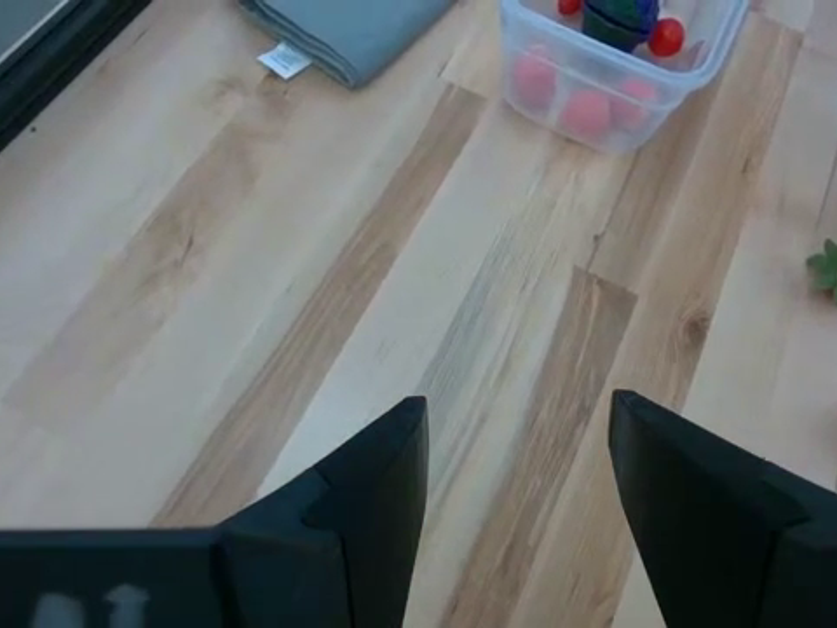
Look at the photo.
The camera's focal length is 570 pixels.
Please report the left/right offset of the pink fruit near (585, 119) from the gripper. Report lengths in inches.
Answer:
Probably 2.3 inches right.
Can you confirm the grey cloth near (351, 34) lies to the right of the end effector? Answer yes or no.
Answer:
No
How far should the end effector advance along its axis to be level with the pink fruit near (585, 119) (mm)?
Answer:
About 251 millimetres, forward only.
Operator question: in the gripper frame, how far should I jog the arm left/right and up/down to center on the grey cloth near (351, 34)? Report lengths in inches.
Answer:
The gripper should go 3.2 inches left and 4.1 inches up.
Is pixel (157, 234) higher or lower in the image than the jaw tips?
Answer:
In the image, pixel (157, 234) appears higher than the jaw tips.
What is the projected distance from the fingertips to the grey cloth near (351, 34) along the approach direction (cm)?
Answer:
29.0 centimetres forward.
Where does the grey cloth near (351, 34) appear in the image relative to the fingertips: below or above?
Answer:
The grey cloth near (351, 34) appears above the fingertips in the image.
